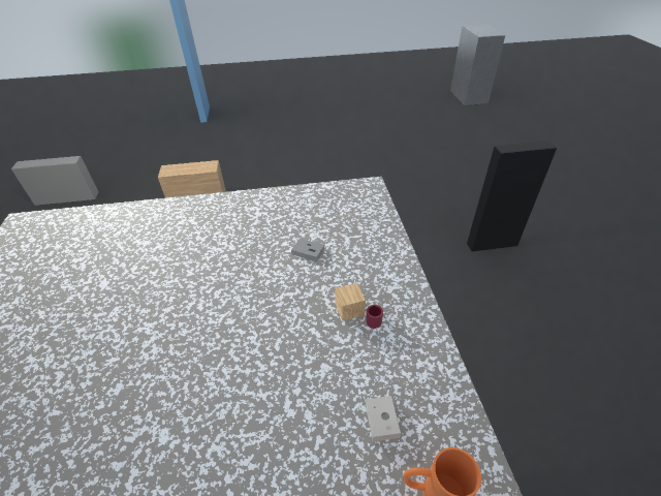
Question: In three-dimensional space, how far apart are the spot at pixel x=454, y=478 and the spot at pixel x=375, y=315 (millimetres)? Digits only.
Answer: 340

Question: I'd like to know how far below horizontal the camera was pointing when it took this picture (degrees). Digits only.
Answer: 43

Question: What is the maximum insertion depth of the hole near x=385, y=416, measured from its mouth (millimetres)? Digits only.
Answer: 10

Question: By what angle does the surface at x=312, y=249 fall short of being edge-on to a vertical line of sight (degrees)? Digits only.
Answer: 88

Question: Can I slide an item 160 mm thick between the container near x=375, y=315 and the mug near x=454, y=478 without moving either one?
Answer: Yes.

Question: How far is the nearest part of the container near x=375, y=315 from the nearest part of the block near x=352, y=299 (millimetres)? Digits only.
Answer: 8

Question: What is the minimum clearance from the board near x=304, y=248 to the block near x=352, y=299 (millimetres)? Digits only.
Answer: 142

